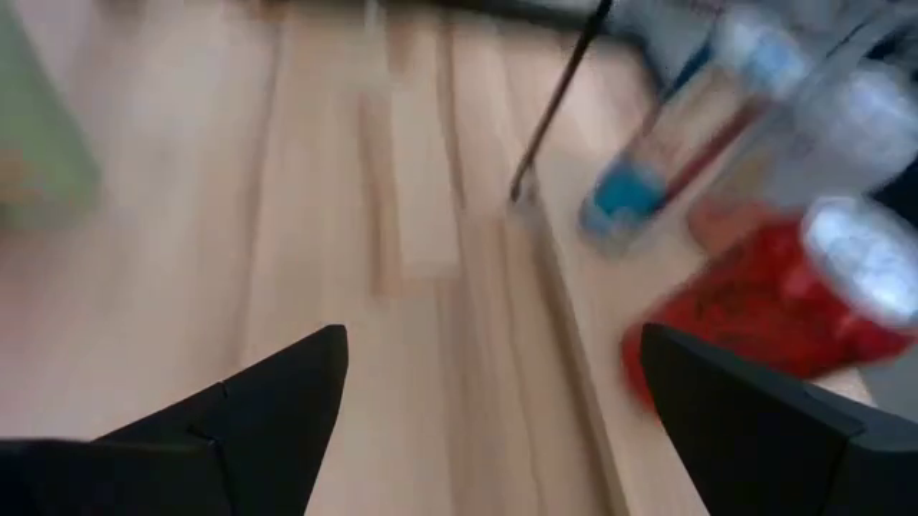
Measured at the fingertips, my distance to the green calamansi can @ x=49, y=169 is 24.7 centimeters.
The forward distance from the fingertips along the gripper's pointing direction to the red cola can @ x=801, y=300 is 5.8 centimeters.
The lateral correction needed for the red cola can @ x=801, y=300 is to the right.
